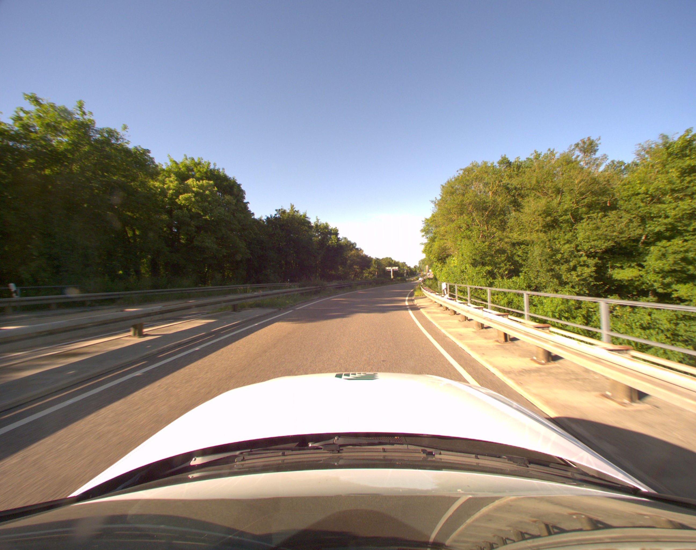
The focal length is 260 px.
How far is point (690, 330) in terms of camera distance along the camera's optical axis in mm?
12391

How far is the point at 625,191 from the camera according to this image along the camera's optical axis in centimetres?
1262

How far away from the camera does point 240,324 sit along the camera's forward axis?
7785 millimetres

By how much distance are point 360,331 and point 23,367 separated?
609cm

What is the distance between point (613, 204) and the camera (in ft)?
49.3

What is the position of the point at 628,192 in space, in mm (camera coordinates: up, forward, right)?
(3882, 12586, 13312)

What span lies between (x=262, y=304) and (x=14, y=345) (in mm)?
7944

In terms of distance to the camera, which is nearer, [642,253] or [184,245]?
[642,253]

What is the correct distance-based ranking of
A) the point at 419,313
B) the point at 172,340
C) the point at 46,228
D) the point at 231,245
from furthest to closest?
the point at 231,245 > the point at 46,228 > the point at 419,313 > the point at 172,340

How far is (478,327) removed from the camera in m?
6.95

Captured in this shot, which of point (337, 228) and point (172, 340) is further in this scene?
point (337, 228)

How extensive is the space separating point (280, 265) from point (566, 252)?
31.5 meters

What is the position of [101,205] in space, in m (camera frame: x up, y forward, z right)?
(3.65, 14.07, -13.58)

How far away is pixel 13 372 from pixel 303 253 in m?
36.5

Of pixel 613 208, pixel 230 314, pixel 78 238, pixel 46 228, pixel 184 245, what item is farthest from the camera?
pixel 184 245

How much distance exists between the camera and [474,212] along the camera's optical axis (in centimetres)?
1813

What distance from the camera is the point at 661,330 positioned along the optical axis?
1110cm

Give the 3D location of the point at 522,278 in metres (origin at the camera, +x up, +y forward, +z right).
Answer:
(-0.29, 14.21, 9.26)

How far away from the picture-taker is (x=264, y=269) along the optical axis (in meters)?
32.5

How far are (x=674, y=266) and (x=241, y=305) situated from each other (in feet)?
61.4

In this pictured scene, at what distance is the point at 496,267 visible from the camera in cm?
1613

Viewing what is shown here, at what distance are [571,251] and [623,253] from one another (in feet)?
23.5

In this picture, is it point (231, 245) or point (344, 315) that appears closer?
point (344, 315)
